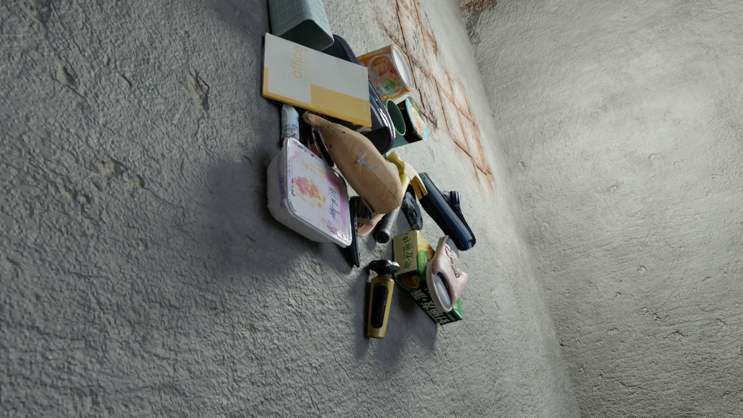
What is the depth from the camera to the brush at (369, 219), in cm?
104.8
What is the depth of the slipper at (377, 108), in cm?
105.6
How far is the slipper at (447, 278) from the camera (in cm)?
117.8
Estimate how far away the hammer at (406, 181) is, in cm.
121.3
